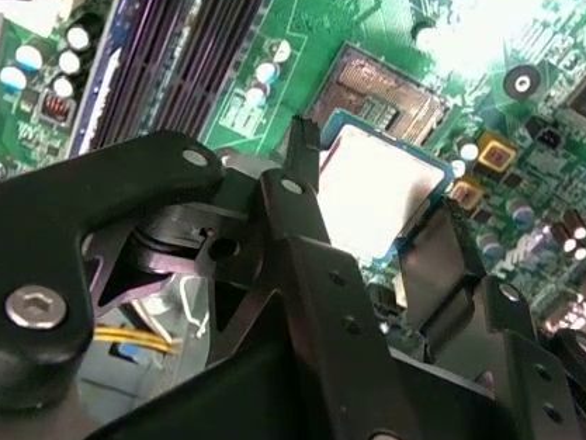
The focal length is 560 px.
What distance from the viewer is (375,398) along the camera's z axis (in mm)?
71

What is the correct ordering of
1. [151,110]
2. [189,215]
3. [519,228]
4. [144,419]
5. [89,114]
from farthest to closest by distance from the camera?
1. [519,228]
2. [151,110]
3. [89,114]
4. [189,215]
5. [144,419]

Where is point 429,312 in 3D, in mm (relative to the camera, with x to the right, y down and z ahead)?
(33, 23, 134)

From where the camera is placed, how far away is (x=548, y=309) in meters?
0.239

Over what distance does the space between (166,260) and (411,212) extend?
0.243 ft

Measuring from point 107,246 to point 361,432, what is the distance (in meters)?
0.051

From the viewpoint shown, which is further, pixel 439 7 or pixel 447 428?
pixel 439 7

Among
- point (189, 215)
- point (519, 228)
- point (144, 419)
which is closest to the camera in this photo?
point (144, 419)

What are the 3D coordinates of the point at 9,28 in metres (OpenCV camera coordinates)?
(-0.089, -0.060, 0.180)

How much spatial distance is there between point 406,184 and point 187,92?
8.1cm

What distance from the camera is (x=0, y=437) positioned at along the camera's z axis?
63 millimetres

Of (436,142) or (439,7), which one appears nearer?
(439,7)

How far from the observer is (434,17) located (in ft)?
0.563

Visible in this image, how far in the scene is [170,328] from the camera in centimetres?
24.7

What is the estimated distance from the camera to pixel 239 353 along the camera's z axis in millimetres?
79

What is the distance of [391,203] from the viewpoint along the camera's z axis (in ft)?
0.502

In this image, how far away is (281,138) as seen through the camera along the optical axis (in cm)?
19.7

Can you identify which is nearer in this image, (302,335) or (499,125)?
(302,335)

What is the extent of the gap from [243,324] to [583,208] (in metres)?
0.165

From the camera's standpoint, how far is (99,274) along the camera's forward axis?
9.3 centimetres

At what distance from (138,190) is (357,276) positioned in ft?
0.128

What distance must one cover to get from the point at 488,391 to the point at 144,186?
0.069 meters

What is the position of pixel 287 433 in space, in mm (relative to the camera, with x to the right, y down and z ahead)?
(-1, 27, 69)
